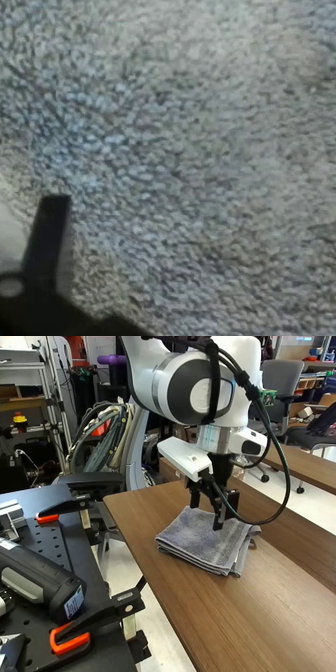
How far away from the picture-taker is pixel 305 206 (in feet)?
0.63

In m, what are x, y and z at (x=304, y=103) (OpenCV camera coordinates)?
(0.037, -0.018, 0.184)

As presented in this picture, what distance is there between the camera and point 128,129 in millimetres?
180

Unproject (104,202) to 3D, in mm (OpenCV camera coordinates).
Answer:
(-18, 10, 184)

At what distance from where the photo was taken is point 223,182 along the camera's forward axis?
188 mm

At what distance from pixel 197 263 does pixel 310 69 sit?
0.209 ft

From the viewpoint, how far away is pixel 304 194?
19.2 centimetres

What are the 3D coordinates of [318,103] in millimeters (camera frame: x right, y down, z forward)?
(41, -18, 185)

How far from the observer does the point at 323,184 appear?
0.19m

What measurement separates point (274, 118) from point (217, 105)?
17mm

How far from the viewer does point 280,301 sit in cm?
19.9

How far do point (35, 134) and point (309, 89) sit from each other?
75 millimetres

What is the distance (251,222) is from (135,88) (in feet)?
0.17

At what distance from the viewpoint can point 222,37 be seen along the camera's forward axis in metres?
0.18

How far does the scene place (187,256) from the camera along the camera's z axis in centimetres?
19.3

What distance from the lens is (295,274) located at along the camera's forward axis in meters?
0.20

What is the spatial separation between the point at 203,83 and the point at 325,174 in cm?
4.4

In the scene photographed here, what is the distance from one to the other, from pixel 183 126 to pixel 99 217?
3.4cm
